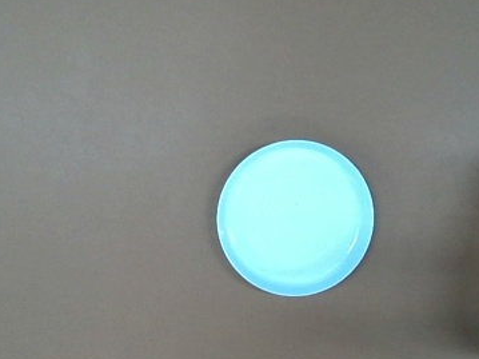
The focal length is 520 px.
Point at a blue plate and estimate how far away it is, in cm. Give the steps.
Location: (294, 215)
Opposite edges: (218, 218), (374, 218)
Apparent size = 374 - 218 = 156 px
True size ≈ 18.5 cm
Distance = focal length * true size / apparent size = 520 * 18.5 / 156 = 61.7 cm
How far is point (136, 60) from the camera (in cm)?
61.0
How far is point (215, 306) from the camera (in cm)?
64.9
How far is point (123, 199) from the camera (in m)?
0.633
